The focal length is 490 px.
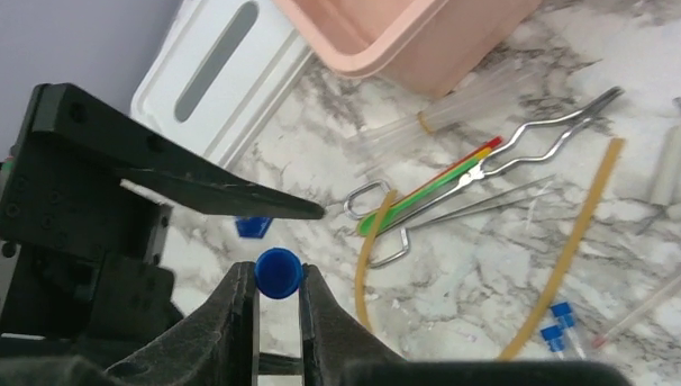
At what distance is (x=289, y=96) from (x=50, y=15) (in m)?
0.340

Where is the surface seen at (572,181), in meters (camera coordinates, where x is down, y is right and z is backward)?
(-0.008, 0.170, -0.374)

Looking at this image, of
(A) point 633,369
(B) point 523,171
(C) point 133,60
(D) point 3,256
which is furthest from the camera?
(C) point 133,60

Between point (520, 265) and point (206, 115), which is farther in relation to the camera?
point (206, 115)

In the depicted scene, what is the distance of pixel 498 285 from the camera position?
1.276 feet

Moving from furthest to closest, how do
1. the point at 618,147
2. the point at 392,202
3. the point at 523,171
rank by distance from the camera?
the point at 392,202 → the point at 523,171 → the point at 618,147

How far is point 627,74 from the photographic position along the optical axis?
14.53 inches

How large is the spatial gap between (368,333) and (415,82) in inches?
12.23

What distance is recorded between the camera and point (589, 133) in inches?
14.74

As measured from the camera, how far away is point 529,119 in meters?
0.398

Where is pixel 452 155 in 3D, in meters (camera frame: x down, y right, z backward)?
(-0.031, 0.094, -0.426)

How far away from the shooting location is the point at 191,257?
1.879ft

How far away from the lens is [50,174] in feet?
0.576

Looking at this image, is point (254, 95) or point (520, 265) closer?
point (520, 265)

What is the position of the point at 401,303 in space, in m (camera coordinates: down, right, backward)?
(0.096, 0.052, -0.427)

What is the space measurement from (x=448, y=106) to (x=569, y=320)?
0.190 m

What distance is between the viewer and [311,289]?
113mm

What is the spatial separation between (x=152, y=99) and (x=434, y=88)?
0.404 m

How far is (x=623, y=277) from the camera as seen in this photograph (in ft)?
1.141

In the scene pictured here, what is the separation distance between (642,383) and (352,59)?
0.285 m

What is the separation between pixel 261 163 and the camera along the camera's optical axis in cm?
53.8

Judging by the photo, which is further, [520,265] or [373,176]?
[373,176]

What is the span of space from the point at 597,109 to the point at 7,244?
1.225 ft
